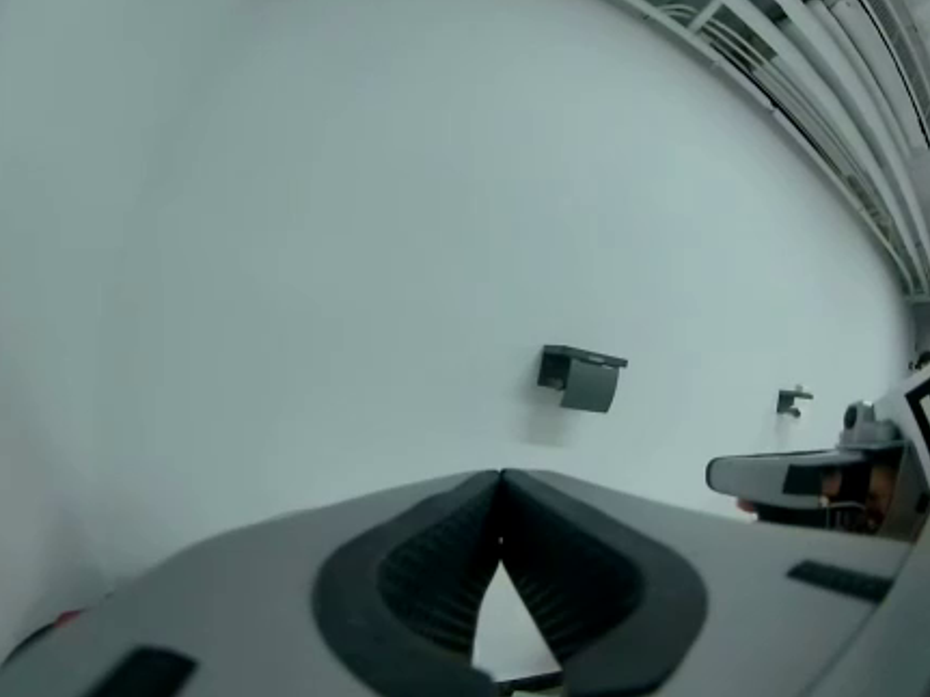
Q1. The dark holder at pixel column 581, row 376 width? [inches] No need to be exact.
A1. approx. 5 inches

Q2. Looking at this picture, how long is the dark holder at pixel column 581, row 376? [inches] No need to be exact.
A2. approx. 7 inches

